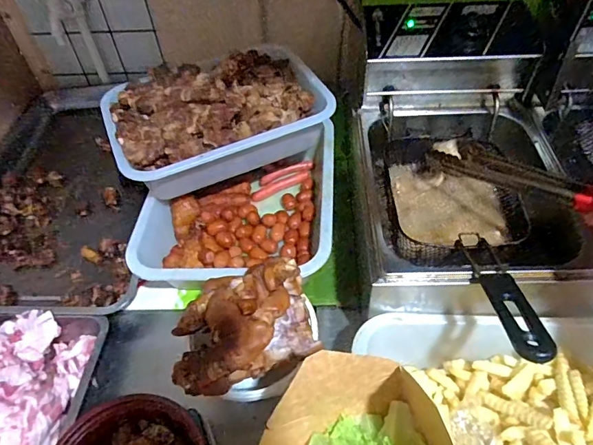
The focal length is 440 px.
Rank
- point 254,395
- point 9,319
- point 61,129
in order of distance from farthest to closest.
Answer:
point 61,129, point 9,319, point 254,395

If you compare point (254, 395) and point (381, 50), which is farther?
point (381, 50)

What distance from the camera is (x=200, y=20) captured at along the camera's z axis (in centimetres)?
100.0

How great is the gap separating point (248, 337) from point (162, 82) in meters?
0.48

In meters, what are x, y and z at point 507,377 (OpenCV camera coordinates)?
(0.256, 0.187, 0.532)

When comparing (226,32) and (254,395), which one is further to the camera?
(226,32)

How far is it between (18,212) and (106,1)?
47.9 cm

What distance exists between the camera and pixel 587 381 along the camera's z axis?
51.2 cm

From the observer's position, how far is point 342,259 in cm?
70.4

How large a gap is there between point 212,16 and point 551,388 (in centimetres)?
95.6

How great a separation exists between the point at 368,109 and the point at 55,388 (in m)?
0.61

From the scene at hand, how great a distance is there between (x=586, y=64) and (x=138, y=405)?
81.3 cm

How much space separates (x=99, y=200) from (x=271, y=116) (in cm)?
38.3

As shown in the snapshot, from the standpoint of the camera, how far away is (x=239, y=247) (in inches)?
28.84

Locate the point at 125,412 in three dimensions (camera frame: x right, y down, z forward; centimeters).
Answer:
(-20.1, 22.2, 51.4)

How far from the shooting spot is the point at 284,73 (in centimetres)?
79.7

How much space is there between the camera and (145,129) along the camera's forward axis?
65.9 centimetres

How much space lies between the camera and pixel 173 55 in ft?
3.39

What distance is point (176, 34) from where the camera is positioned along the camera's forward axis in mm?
1009

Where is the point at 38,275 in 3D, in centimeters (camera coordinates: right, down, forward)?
(-47.4, 9.8, 80.5)

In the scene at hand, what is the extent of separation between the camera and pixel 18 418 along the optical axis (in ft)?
1.67

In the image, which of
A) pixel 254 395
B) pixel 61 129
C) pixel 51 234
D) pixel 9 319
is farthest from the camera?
pixel 61 129

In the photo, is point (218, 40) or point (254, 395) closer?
point (254, 395)
